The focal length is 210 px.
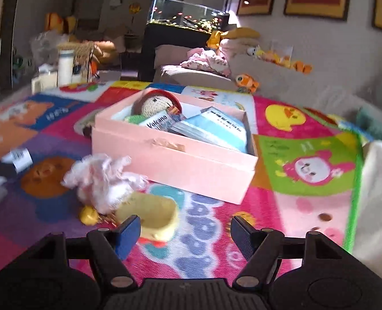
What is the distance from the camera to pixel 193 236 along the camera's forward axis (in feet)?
0.649

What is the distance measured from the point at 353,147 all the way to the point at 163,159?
374 millimetres

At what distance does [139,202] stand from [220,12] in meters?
2.857

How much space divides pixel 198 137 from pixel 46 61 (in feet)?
3.537

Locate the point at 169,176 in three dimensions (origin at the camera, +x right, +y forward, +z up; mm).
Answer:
(-24, 249, -25)

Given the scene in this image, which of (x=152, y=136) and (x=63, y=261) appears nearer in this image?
(x=63, y=261)

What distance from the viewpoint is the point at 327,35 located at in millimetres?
1096

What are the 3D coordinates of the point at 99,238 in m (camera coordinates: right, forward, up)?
(-0.039, 0.080, -0.035)

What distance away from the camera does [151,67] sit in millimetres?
2227

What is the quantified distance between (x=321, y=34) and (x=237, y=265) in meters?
1.637

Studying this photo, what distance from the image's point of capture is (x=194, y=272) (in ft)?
0.531

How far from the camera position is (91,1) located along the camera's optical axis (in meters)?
4.069

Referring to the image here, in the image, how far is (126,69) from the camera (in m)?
3.629

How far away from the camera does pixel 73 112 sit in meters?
0.397

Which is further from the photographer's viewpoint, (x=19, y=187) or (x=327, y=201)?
(x=327, y=201)

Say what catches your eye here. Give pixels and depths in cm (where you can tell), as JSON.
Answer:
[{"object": "crumpled pink tissue", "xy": [101, 178]}, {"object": "crochet doll", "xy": [157, 103], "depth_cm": 33.6}, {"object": "yellow toy", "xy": [153, 216], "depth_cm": 17.0}, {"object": "fish tank", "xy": [187, 15], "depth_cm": 219.8}, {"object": "pink box", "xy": [176, 164], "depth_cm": 24.0}]

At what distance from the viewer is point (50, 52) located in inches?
32.89

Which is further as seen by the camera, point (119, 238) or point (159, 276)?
point (159, 276)
